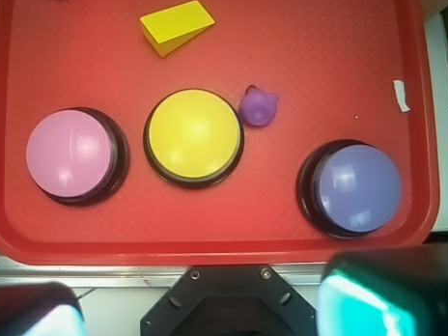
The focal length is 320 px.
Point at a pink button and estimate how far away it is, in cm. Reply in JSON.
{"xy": [71, 154], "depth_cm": 24.7}
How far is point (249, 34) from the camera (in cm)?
29.1
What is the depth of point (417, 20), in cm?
28.0
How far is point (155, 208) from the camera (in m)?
0.281
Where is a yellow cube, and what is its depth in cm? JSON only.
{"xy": [176, 25], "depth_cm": 27.5}
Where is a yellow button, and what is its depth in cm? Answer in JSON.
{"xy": [193, 134], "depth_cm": 24.9}
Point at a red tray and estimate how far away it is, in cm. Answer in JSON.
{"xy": [328, 38], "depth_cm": 29.2}
